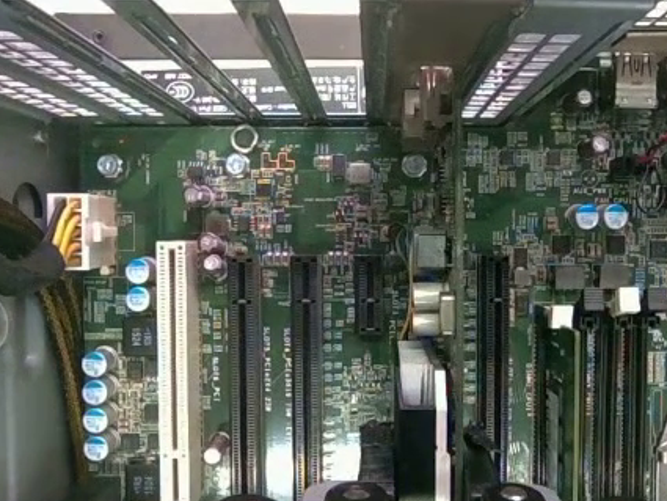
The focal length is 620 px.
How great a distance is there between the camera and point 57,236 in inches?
7.11

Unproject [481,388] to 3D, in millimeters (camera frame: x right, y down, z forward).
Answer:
(49, 46, 202)

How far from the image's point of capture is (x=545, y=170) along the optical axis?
0.661 ft

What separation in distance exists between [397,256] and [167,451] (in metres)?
0.096

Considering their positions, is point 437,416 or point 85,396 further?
point 85,396

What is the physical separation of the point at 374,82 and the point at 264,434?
0.121m

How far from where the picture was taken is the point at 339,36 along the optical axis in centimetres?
12.5

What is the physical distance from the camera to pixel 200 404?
0.208 meters

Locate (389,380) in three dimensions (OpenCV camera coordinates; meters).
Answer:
(0.019, 0.044, 0.206)

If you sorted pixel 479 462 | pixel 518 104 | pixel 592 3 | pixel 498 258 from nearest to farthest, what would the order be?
pixel 592 3 < pixel 479 462 < pixel 518 104 < pixel 498 258

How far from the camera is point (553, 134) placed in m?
0.201

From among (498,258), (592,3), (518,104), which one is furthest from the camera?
(498,258)

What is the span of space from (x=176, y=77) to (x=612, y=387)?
0.164 meters

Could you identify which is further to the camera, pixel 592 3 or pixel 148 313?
pixel 148 313

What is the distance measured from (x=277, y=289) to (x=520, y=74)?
0.352 ft

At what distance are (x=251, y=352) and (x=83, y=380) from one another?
0.056 m

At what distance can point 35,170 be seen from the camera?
0.198 meters

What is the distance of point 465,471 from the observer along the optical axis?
0.127m

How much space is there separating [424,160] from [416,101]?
0.148 feet

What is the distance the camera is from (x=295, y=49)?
0.428 feet

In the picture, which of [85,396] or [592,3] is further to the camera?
[85,396]

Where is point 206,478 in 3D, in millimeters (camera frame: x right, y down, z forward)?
(-42, 75, 209)

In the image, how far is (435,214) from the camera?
204 mm
